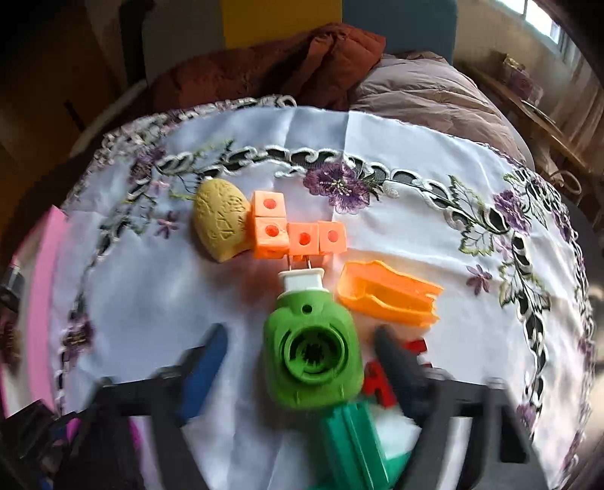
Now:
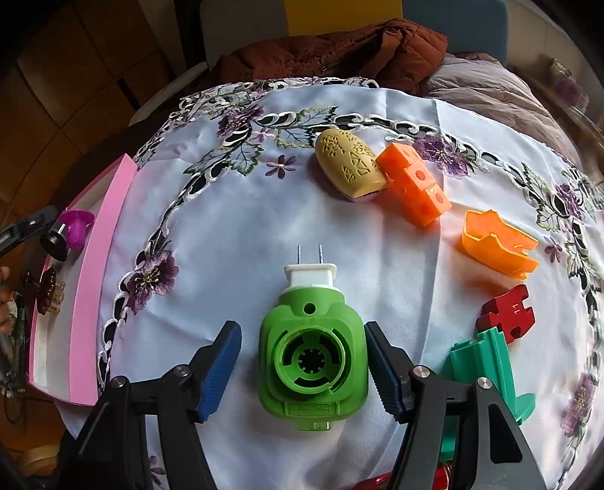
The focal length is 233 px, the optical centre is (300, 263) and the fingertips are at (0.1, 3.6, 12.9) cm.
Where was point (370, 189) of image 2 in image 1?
[237, 251]
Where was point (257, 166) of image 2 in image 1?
[150, 223]
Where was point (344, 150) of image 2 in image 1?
[212, 210]
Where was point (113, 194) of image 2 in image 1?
[47, 249]
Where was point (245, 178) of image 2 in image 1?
[139, 239]
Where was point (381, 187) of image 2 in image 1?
[249, 247]
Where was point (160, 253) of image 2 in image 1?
[81, 316]
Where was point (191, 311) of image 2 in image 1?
[107, 370]
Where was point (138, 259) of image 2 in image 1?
[69, 318]
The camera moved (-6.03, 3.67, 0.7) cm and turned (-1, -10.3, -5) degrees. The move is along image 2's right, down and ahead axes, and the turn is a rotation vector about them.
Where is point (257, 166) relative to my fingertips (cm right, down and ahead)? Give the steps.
Match in image 1: (150, 223)
Lens distortion: too large to triangulate
Depth by eye: about 18.7 cm
Right of the camera: about -3.7 cm
Down from the camera: about -8.5 cm
Offset = (right, down, depth) - fingertips = (-3.7, -8.5, 18.7) - (0.1, 3.6, 12.9) = (-3.8, -12.1, 5.8) cm
Between the fingers? no
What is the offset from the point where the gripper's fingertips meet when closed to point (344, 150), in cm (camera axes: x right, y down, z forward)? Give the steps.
Match in image 1: (212, 210)
Lens distortion: too large to triangulate
Depth by eye: about 14.9 cm
Right of the camera: about 3.1 cm
Down from the camera: about -8.0 cm
Offset = (right, down, depth) - fingertips = (3.1, -8.0, 14.9) - (0.1, 3.6, 12.9) = (3.0, -11.6, 2.0) cm
Between the fingers? no
